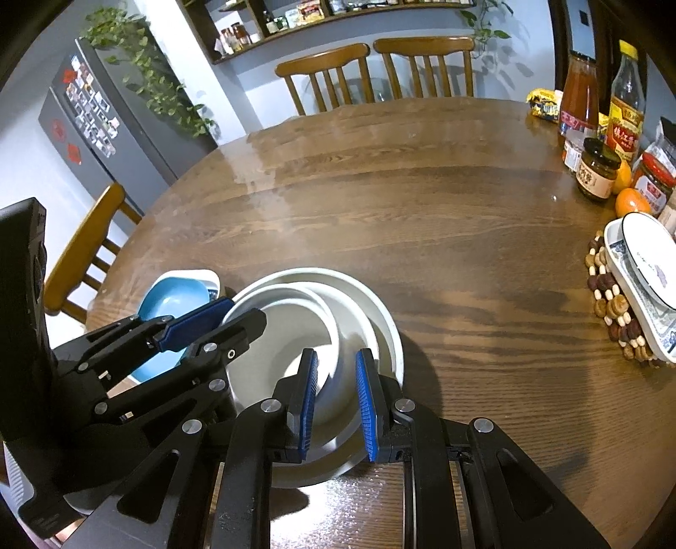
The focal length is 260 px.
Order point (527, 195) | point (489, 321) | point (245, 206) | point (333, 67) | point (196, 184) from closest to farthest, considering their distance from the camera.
point (489, 321), point (527, 195), point (245, 206), point (196, 184), point (333, 67)

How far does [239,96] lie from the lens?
110.1 centimetres

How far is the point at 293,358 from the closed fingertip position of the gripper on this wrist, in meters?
0.06

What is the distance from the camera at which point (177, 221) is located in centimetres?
43.4

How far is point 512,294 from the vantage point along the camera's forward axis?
0.18 m

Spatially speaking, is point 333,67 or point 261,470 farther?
point 333,67

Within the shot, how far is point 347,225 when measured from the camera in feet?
0.91

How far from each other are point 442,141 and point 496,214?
0.588 ft

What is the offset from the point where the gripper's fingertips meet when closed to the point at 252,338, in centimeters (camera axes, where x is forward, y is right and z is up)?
(1.0, -4.8, 0.8)

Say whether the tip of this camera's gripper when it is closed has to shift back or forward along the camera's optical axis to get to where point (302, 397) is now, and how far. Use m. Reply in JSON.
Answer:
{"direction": "back", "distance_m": 0.046}

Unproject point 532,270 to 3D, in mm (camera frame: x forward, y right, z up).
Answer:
(184, 176, 17)

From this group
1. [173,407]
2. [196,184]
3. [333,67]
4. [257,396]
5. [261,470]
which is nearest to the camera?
[261,470]

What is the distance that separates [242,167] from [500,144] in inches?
18.63

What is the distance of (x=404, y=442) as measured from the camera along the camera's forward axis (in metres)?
0.07

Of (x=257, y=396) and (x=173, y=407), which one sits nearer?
(x=173, y=407)

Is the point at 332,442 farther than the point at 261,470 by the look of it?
Yes

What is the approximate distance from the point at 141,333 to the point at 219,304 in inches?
2.17

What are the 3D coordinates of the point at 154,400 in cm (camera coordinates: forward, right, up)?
(7.6, -7.0, -4.3)

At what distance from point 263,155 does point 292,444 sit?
52.8 centimetres

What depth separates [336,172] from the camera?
34.6cm

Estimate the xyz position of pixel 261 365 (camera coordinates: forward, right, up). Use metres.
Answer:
(0.163, -0.049, -0.050)

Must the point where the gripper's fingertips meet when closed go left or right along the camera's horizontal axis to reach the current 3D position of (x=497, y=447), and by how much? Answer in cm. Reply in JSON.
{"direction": "right", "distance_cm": 4.6}

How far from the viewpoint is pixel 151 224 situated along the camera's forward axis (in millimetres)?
488

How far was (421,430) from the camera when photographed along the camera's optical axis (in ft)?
0.22

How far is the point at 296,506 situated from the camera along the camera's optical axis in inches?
5.47

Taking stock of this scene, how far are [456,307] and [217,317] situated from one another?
0.576 ft

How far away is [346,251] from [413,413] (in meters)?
0.20
